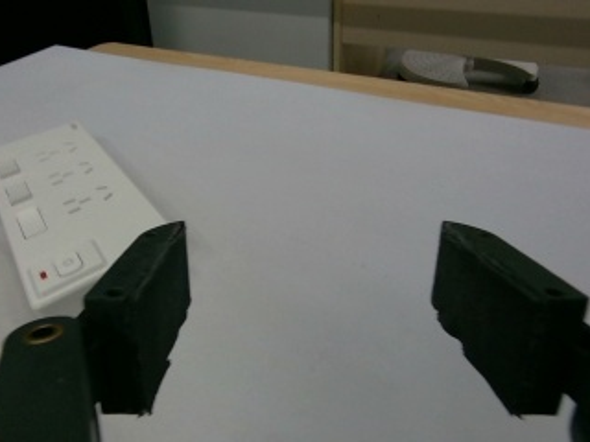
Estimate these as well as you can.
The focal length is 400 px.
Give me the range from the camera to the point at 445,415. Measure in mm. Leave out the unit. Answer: 177
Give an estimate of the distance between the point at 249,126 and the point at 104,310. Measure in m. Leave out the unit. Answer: 0.345
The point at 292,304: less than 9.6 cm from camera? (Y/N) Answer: N
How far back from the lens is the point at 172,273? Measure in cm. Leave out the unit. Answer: 8.5
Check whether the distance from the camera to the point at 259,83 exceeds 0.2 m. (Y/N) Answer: Y
